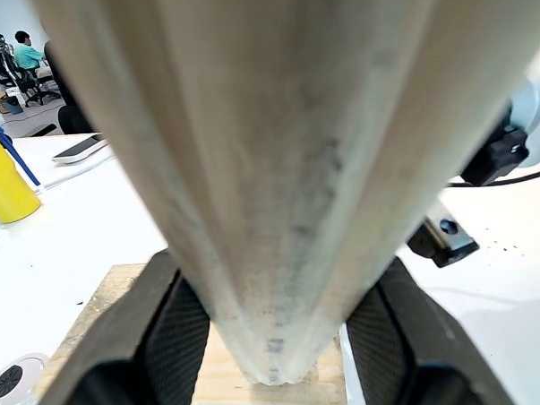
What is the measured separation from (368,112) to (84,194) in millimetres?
488

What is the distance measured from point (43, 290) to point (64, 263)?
0.036 metres

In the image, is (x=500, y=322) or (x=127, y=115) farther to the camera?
(x=500, y=322)

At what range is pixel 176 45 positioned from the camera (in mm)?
34

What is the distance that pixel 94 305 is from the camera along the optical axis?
0.244 metres

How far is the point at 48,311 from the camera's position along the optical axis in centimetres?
25.1

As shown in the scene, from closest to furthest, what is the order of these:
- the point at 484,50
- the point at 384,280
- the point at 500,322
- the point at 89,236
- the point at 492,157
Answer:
the point at 484,50 → the point at 384,280 → the point at 492,157 → the point at 500,322 → the point at 89,236

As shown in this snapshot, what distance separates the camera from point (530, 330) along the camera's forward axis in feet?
0.650

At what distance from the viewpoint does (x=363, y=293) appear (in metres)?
0.064

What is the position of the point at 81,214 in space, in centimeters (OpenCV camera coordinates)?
(-26.2, 1.7, 38.0)

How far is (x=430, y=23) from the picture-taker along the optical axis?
0.033 meters

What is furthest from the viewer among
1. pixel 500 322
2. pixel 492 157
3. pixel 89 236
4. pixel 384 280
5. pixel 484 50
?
pixel 89 236

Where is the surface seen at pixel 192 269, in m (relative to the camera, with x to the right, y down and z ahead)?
(-0.018, 0.015, 0.061)

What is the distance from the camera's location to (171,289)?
6.1 centimetres

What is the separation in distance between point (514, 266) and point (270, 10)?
12.82 inches

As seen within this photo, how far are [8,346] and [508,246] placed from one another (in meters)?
0.474

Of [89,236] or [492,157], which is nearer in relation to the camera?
[492,157]

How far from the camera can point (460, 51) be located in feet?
0.111

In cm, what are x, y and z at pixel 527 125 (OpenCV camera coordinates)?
(13.9, -4.1, 14.7)

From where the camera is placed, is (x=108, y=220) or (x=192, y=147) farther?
(x=108, y=220)

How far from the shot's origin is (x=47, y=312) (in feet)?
0.821

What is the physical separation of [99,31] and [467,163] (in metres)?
0.177

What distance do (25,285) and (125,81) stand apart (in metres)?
0.357
